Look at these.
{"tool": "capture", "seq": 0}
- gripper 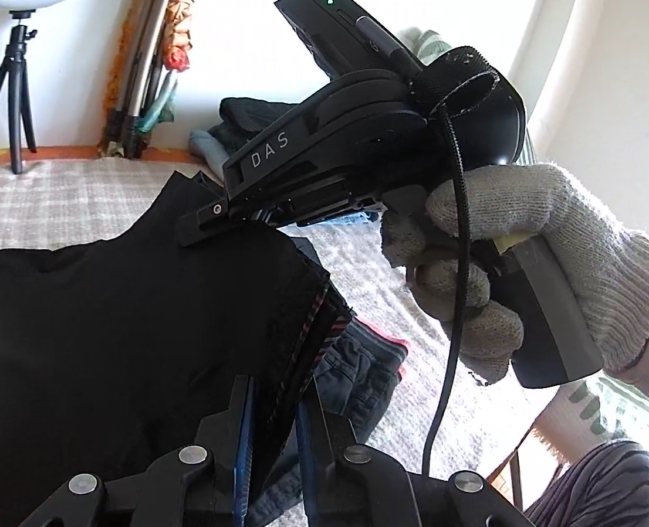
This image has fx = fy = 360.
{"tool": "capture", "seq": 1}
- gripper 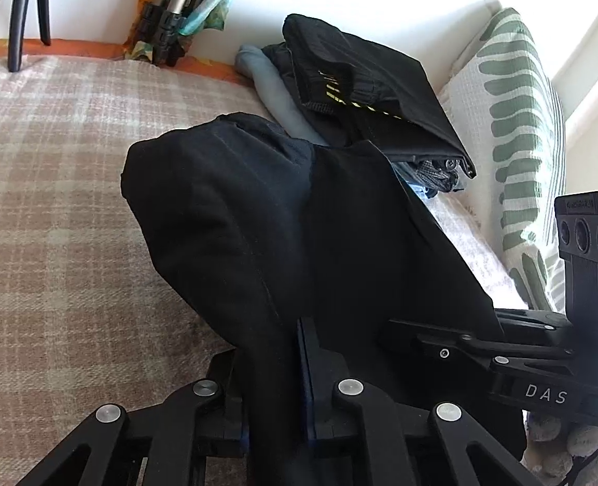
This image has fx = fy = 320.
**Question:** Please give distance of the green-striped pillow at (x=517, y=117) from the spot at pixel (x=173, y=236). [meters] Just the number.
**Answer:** 0.646

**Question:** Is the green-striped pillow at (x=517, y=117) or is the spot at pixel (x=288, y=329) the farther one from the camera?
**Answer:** green-striped pillow at (x=517, y=117)

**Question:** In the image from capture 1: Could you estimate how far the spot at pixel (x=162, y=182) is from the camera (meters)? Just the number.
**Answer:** 0.105

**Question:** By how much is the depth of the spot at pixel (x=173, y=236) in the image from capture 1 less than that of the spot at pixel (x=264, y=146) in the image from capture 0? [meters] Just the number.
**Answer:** 0.026

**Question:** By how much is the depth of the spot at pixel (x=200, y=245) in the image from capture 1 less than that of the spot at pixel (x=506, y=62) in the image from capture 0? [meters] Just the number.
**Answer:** 0.853

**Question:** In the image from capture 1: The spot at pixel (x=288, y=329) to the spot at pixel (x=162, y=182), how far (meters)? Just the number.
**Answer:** 0.070

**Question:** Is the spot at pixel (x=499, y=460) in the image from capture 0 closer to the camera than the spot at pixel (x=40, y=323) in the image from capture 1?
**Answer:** no

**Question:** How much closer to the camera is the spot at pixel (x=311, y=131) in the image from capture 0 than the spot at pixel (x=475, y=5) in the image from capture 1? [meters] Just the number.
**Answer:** 0.327

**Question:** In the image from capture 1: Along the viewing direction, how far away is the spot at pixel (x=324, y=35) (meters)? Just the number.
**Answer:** 0.316

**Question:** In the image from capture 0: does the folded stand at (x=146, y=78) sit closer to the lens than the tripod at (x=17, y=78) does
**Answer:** no

